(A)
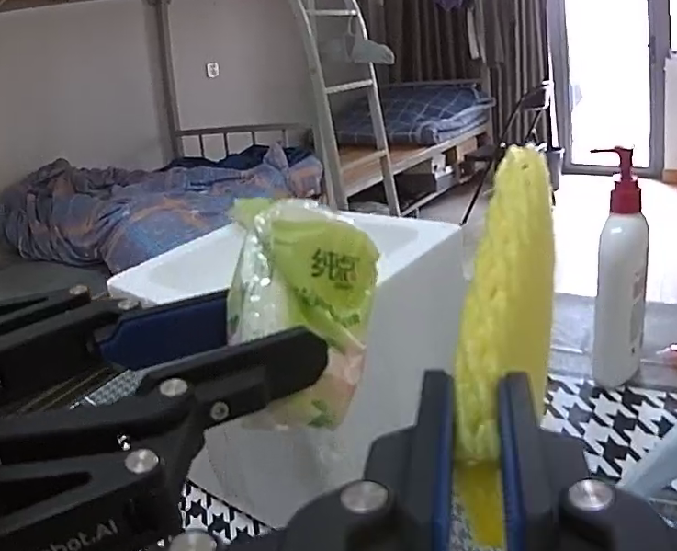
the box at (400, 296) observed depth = 1.0 ft
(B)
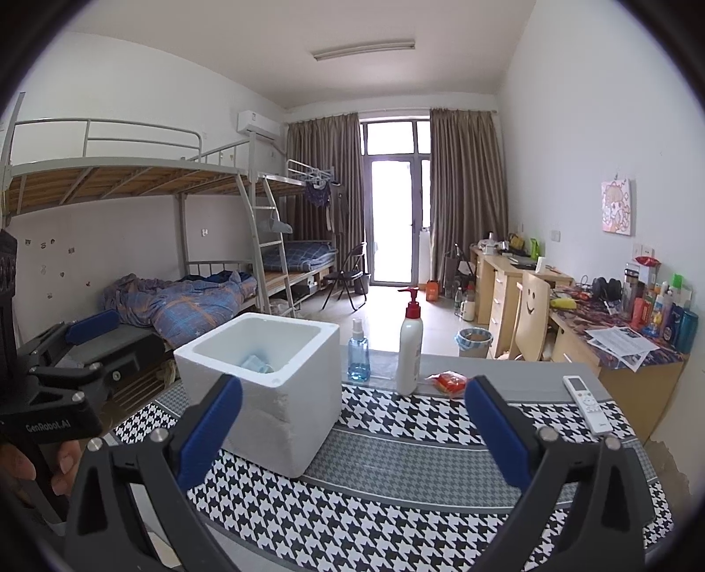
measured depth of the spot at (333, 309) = 10.6 ft
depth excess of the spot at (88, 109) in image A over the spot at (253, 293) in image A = 7.2 ft
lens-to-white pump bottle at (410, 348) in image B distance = 1.5 ft
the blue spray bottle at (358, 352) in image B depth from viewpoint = 1.7 ft
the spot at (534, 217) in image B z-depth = 7.4 ft
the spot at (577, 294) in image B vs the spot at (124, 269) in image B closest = the spot at (577, 294) in image B
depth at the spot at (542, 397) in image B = 1.4 ft
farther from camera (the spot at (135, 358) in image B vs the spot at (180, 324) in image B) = the spot at (180, 324) in image B
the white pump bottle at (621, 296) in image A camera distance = 1.3 ft
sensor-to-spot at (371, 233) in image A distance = 1.3 ft
